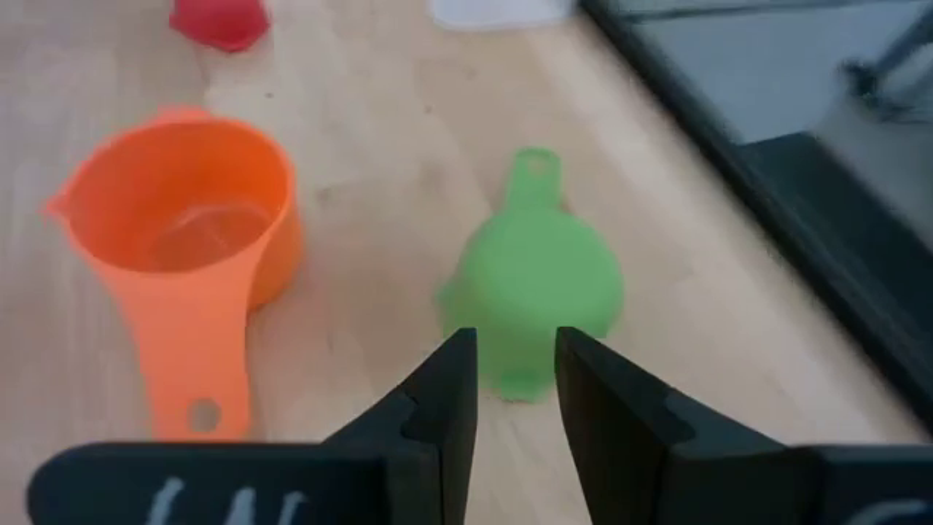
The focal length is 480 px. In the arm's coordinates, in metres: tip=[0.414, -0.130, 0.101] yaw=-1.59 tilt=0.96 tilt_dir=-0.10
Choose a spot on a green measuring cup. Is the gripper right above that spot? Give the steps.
Green measuring cup: pixel (535, 282)
Where the gripper would land: (465, 450)
Error right in the picture ≈ 0.022 m
Error up in the picture ≈ 0.051 m
Picture right, in the arm's axes = (cos(yaw), sin(yaw)) = (cos(-1.59), sin(-1.59)) = (-0.019, -1.000)
Picture up, in the arm's axes = (-sin(yaw), cos(yaw)) = (1.000, -0.019)
Move = error right * picture right + error up * picture up = 0.022 * (-0.019, -1.000) + 0.051 * (1.000, -0.019) = (0.051, -0.023) m
New position = tip + move = (0.414, -0.130) + (0.051, -0.023) = (0.465, -0.153) m
Length of the move = sqrt(0.051^2 + (-0.023)^2) = 0.056 m
Lined up (within 0.02 m)? 0.056 >= 0.02, so no
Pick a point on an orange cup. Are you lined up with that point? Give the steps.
Orange cup: pixel (177, 210)
Where the gripper would land: (465, 450)
Error right in the picture ≈ -0.138 m
Error up in the picture ≈ 0.099 m
Picture right, in the arm's axes = (cos(yaw), sin(yaw)) = (cos(-1.59), sin(-1.59)) = (-0.019, -1.000)
Picture up, in the arm's axes = (-sin(yaw), cos(yaw)) = (1.000, -0.019)
Move = error right * picture right + error up * picture up = -0.138 * (-0.019, -1.000) + 0.099 * (1.000, -0.019) = (0.102, 0.136) m
New position = tip + move = (0.414, -0.130) + (0.102, 0.136) = (0.516, 0.006) m
Length of the move = sqrt(0.102^2 + 0.136^2) = 0.170 m
Lined up (within 0.02 m)? 0.170 >= 0.02, so no
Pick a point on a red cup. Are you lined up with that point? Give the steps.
Red cup: pixel (225, 24)
Where the gripper would land: (465, 450)
Error right in the picture ≈ -0.156 m
Error up in the picture ≈ 0.247 m
Picture right, in the arm's axes = (cos(yaw), sin(yaw)) = (cos(-1.59), sin(-1.59)) = (-0.019, -1.000)
Picture up, in the arm's axes = (-sin(yaw), cos(yaw)) = (1.000, -0.019)
Move = error right * picture right + error up * picture up = -0.156 * (-0.019, -1.000) + 0.247 * (1.000, -0.019) = (0.250, 0.151) m
New position = tip + move = (0.414, -0.130) + (0.250, 0.151) = (0.664, 0.021) m
Length of the move = sqrt(0.250^2 + 0.151^2) = 0.292 m
Lined up (within 0.02 m)? 0.292 >= 0.02, so no
